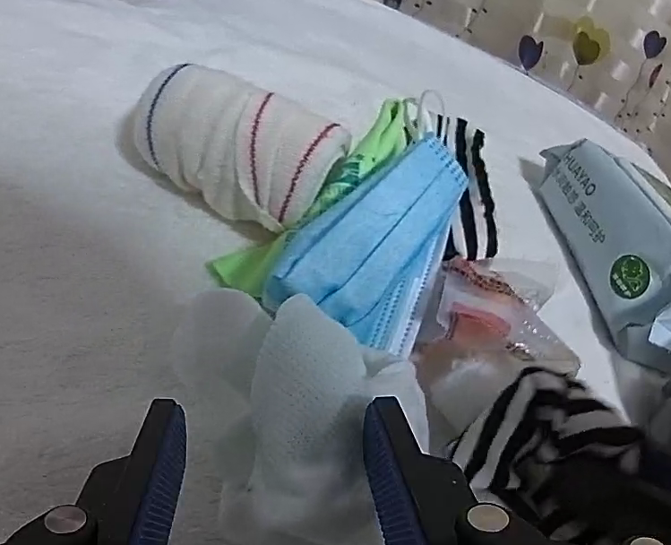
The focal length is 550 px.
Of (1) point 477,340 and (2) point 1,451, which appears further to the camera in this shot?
(1) point 477,340

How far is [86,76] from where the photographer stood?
232 millimetres

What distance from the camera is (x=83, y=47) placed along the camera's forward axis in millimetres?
248

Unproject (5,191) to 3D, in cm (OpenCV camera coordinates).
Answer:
(-11.5, -2.9, 16.7)

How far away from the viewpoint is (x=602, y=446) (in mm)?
132

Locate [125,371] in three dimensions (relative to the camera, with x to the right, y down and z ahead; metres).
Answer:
(-0.059, 0.028, 0.147)

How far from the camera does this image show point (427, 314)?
17.5cm

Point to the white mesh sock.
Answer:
(308, 424)

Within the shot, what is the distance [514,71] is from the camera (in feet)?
1.792

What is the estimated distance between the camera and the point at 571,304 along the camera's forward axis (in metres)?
0.277

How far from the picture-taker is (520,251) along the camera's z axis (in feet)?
0.947

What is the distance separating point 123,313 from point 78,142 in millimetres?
85

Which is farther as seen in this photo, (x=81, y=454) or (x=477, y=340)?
(x=477, y=340)

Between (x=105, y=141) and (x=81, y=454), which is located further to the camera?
(x=105, y=141)

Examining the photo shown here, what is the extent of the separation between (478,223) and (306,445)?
5.63 inches

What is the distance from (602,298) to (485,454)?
0.171m

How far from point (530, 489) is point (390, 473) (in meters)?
0.064

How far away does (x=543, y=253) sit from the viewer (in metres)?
0.300
